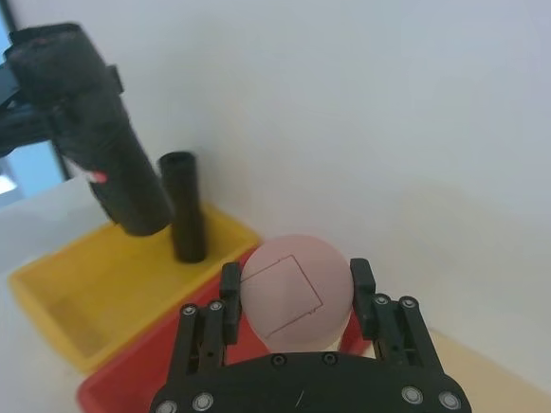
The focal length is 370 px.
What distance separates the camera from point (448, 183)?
11.23 inches

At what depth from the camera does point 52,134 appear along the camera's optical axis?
22.1cm

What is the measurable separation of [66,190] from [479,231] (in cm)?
64.6

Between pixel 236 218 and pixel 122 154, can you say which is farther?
pixel 236 218

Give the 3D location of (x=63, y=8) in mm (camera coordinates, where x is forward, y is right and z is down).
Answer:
(556, -318, -296)

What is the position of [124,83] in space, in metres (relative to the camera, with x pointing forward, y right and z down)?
(0.537, -0.217, -0.177)

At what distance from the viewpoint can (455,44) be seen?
0.773 feet

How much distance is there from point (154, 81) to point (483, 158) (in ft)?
1.319

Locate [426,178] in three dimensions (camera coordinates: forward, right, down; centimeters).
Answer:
(29.7, 12.1, -2.3)

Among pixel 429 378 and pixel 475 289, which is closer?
pixel 429 378

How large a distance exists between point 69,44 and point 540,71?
0.269m

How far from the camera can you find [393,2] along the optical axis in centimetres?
24.9

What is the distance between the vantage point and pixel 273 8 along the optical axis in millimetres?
319

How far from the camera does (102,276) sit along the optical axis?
1.673ft

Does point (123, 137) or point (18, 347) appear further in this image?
point (18, 347)

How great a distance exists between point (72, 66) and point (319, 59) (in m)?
0.187

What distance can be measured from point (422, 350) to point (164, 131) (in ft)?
1.556

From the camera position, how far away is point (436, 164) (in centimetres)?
28.5

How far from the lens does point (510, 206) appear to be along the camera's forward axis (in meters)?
0.259

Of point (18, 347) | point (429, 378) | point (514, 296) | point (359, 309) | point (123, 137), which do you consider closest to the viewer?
point (429, 378)

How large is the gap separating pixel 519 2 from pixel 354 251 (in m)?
0.255

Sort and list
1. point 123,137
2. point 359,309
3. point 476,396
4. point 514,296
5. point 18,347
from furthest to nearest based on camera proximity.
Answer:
1. point 18,347
2. point 476,396
3. point 514,296
4. point 123,137
5. point 359,309

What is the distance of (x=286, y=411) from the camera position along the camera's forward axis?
97 millimetres
